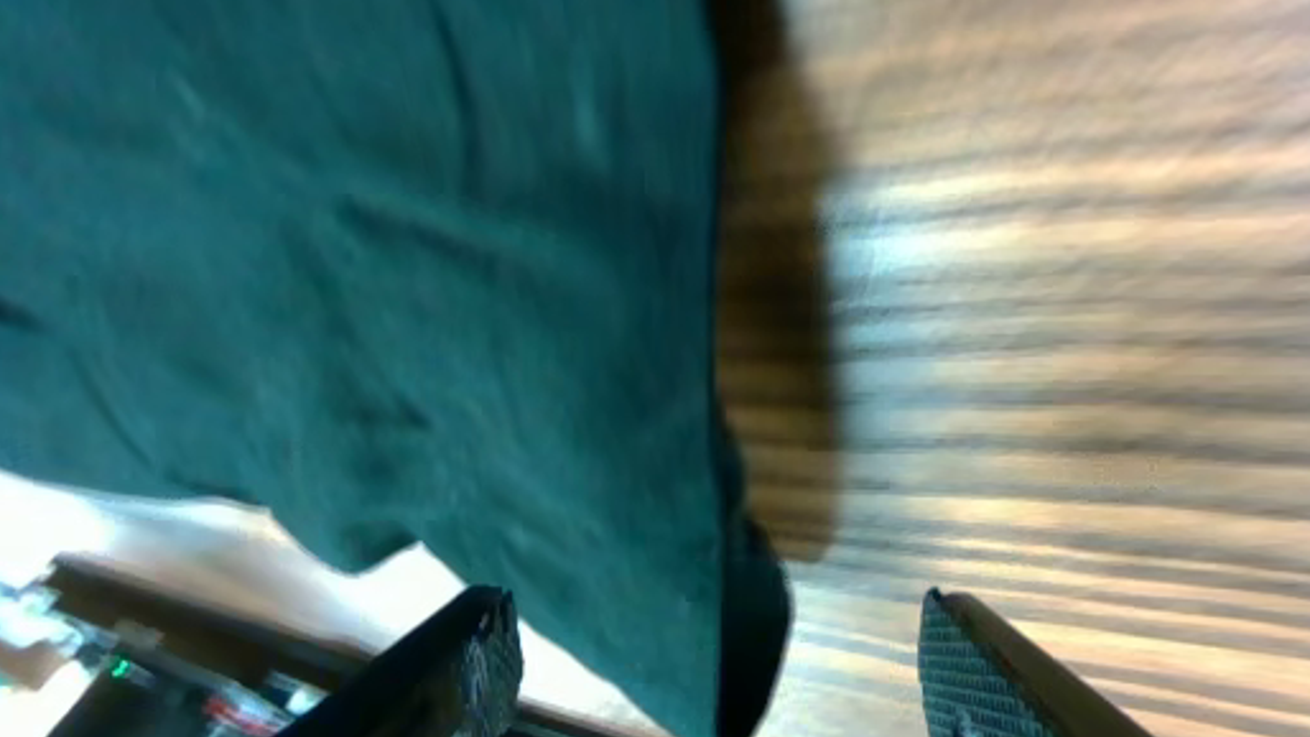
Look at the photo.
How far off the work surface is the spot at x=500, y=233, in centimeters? around 0.0 centimeters
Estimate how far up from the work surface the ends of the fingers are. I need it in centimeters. around 2.9 centimeters
